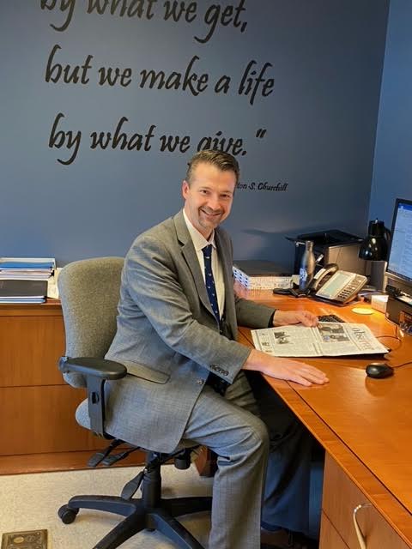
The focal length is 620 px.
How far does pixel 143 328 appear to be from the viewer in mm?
2037

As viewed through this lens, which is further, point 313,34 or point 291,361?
point 313,34

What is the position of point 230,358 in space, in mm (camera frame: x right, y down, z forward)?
(76, 259, 1903)

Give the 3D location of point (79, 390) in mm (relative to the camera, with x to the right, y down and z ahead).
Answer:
(-554, 508, 2689)

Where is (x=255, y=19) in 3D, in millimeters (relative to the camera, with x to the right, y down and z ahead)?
(231, -1197, 2883)

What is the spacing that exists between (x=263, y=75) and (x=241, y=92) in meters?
0.14

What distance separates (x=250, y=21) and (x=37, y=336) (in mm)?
1738

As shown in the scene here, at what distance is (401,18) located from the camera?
2885mm

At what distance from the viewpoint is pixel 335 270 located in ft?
9.09

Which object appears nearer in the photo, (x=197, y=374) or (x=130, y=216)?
(x=197, y=374)

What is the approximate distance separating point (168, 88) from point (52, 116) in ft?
1.80

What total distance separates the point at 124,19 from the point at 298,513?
7.17 feet

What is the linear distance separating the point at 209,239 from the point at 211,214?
0.13 meters

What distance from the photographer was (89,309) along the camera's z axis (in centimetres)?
216

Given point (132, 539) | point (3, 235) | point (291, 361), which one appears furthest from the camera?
point (3, 235)

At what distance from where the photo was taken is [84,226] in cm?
293

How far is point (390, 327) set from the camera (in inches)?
91.3

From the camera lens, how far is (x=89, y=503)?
7.57 feet

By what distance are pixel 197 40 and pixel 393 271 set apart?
139cm

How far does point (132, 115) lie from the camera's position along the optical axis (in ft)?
9.40

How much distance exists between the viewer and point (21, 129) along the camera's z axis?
278cm

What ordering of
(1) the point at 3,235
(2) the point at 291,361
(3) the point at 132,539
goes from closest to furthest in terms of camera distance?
(2) the point at 291,361, (3) the point at 132,539, (1) the point at 3,235

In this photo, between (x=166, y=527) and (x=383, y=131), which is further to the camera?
(x=383, y=131)
